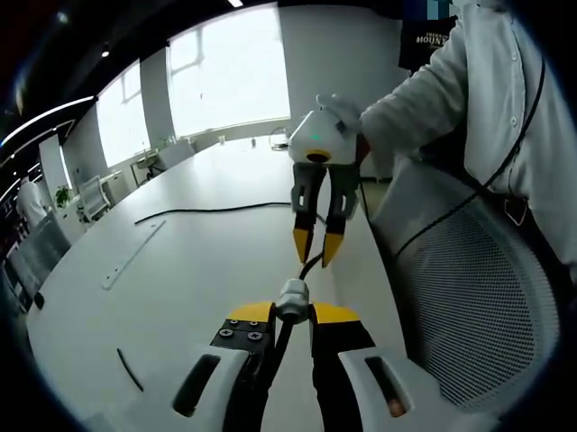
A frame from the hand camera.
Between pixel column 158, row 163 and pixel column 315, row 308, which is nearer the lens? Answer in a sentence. Comparing how far pixel column 315, row 308 and pixel column 158, row 163 are from the camera, the nearer is pixel column 315, row 308.
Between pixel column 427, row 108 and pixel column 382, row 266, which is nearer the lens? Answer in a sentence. Comparing how far pixel column 382, row 266 and pixel column 427, row 108 are from the camera, the nearer is pixel column 427, row 108.
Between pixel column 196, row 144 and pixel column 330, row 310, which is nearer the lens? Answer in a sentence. Comparing how far pixel column 330, row 310 and pixel column 196, row 144 are from the camera, the nearer is pixel column 330, row 310.
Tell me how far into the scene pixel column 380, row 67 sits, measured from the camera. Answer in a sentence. Pixel column 380, row 67 appears at a camera distance of 149.8 centimeters.
